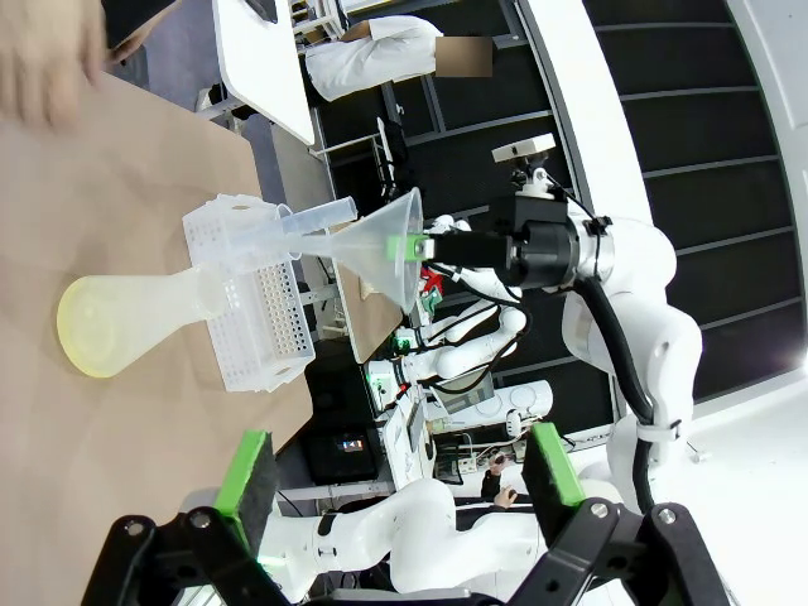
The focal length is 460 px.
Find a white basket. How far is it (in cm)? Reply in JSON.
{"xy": [268, 289], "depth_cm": 85.1}
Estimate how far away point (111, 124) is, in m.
0.46
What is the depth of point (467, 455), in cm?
458.1
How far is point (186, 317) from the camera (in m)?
0.36
